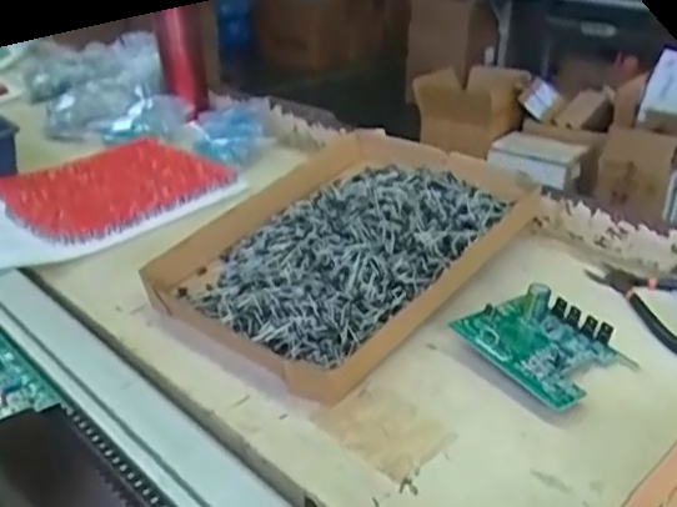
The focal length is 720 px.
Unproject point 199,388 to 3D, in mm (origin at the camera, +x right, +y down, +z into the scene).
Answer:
(-105, 102, 539)

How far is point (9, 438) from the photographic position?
513 mm

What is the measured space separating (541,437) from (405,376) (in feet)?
0.369

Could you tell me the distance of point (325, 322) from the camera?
568 mm

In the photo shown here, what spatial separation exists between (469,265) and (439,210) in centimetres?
7.5

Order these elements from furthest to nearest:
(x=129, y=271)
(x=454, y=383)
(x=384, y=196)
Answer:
(x=129, y=271)
(x=384, y=196)
(x=454, y=383)

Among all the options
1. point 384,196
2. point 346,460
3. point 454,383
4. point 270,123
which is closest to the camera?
point 346,460

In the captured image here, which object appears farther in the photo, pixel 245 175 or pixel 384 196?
pixel 245 175

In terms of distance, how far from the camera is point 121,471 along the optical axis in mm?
470

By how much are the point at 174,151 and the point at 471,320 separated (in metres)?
0.519

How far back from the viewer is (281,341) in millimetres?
564

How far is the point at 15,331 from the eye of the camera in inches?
24.40

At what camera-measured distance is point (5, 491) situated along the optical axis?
554 millimetres

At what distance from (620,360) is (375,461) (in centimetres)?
21.3

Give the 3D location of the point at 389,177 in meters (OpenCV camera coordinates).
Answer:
(0.053, -0.079, 0.750)

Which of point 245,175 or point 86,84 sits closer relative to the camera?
point 245,175

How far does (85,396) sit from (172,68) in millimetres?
674

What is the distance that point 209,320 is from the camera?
2.006 feet

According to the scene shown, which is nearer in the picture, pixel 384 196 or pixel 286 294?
pixel 286 294

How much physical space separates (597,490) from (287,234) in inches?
14.07

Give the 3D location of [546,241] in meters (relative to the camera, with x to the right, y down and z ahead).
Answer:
(0.215, -0.012, 0.740)

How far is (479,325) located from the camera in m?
0.561

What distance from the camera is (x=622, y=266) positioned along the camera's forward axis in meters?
0.664
